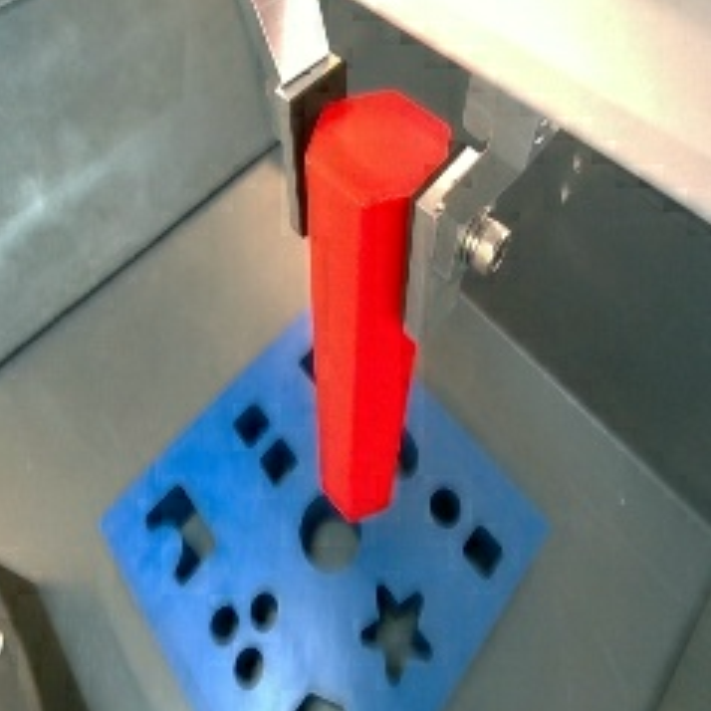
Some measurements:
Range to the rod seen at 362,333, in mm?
141 millimeters
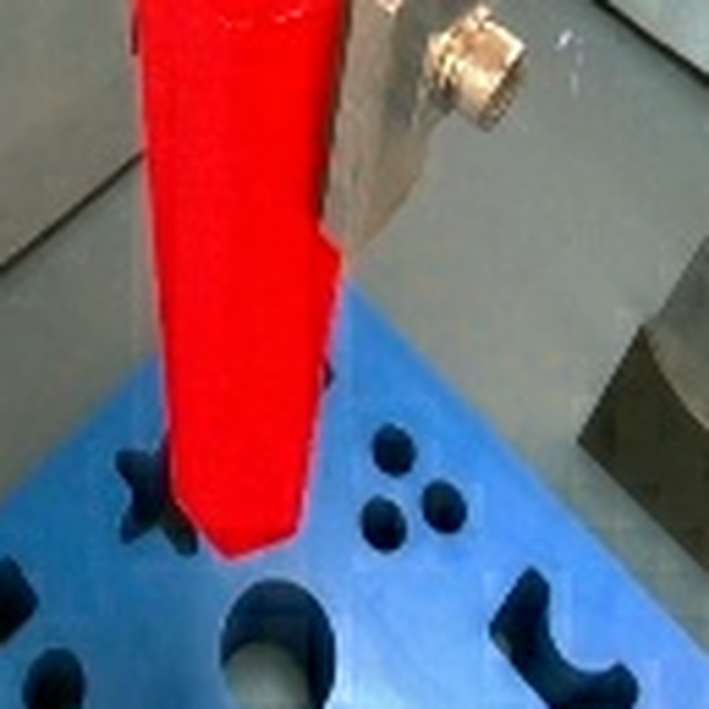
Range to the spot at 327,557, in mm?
346 millimeters
